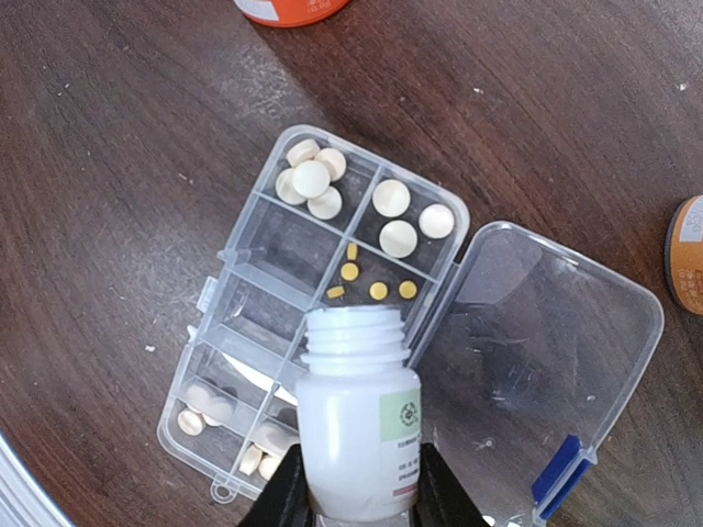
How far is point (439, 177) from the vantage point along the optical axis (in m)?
0.12

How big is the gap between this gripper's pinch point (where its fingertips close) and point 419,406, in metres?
0.03

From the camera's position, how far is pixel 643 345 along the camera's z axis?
0.12 meters

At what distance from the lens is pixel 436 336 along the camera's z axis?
0.13m

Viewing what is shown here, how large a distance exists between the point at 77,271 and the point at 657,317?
0.832 ft

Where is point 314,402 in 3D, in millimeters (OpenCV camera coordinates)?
(-9, 30, 75)

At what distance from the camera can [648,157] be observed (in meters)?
0.12

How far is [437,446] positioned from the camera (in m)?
0.13

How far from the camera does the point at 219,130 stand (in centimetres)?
12.7

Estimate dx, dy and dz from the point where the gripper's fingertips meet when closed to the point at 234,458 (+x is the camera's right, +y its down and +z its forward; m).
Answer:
(-0.050, 0.024, 0.036)

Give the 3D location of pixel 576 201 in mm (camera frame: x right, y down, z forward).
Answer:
(83, -22, 123)

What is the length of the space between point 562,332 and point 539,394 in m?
0.03

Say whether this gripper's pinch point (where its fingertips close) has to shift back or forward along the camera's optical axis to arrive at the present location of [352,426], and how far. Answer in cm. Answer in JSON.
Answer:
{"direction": "back", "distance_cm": 2.2}

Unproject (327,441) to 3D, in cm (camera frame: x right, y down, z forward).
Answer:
(-0.6, 3.7, 7.1)

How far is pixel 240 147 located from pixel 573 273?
133mm

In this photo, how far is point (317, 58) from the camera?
12.4 cm

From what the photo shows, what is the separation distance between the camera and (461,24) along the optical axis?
0.12 m

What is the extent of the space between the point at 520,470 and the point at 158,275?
16.7 cm

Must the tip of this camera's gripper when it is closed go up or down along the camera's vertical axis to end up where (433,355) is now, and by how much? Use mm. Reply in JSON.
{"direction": "up", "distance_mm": 21}

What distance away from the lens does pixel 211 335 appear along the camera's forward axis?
4.75 inches

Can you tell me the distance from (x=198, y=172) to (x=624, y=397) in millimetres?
161

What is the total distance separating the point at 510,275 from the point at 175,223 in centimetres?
12.5
